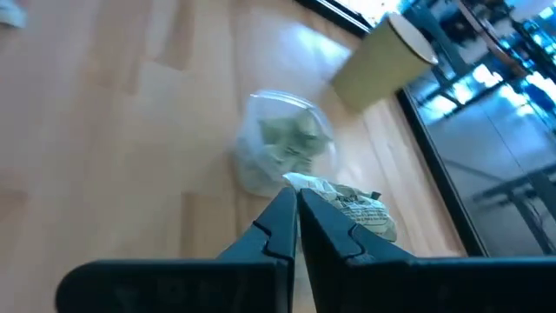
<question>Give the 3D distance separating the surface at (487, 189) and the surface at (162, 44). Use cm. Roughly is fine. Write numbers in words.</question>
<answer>three hundred thirty-nine centimetres</answer>
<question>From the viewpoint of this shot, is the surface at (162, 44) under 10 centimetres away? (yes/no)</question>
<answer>no</answer>
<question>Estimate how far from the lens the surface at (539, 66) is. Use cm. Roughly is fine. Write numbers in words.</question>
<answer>two hundred ninety-two centimetres</answer>
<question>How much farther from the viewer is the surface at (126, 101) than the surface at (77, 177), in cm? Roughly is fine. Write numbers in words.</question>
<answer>five centimetres</answer>
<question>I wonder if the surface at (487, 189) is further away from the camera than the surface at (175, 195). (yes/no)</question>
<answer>yes</answer>
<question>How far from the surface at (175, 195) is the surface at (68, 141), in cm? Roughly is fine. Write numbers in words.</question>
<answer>eight centimetres</answer>
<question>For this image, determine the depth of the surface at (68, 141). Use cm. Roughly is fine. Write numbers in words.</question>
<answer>nineteen centimetres</answer>
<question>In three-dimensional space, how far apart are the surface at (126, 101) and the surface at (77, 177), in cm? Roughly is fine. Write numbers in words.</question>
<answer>seven centimetres</answer>
